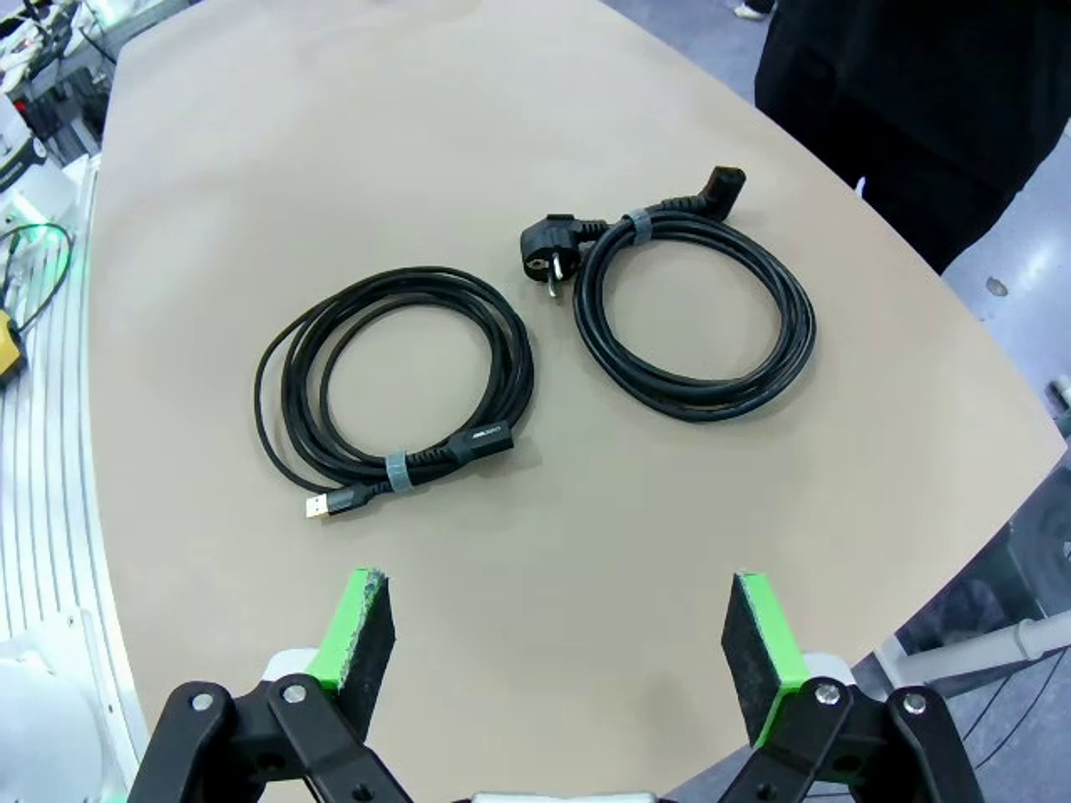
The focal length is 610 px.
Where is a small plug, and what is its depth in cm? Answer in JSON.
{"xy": [481, 442], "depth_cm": 30.6}
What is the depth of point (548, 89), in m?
0.488
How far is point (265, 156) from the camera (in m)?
0.479
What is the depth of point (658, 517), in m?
0.307
